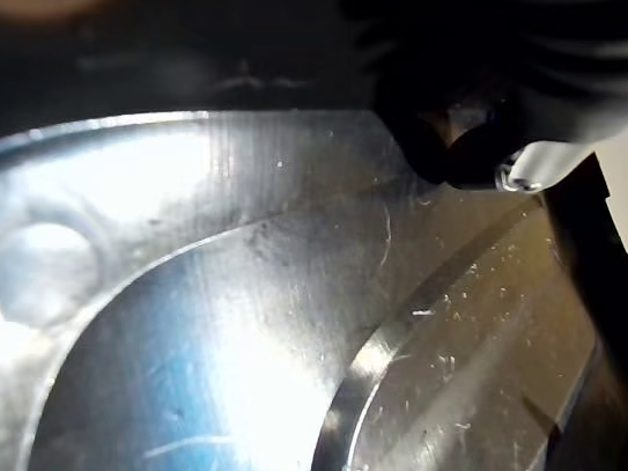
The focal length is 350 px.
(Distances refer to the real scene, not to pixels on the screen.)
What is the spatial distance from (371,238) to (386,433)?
0.142 feet

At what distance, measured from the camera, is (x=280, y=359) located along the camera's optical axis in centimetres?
6.7

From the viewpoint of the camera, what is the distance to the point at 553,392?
110 millimetres

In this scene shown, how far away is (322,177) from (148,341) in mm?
44

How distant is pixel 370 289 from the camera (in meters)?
0.079

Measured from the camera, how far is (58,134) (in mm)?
52

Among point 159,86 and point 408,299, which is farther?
point 408,299

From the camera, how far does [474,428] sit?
90 millimetres

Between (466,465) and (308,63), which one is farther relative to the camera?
(466,465)

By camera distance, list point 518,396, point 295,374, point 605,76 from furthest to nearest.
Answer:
point 518,396
point 295,374
point 605,76

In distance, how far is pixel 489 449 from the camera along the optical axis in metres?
0.092

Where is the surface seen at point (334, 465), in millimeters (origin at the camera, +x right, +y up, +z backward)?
(4, -45, -69)

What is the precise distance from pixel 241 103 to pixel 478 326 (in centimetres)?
8.5

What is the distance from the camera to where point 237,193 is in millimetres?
64

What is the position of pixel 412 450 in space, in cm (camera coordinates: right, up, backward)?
(2.3, -4.9, -7.9)

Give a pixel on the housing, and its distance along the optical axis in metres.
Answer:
(245,335), 0.064 metres

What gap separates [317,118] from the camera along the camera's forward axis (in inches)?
2.86

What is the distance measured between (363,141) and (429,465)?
78 millimetres
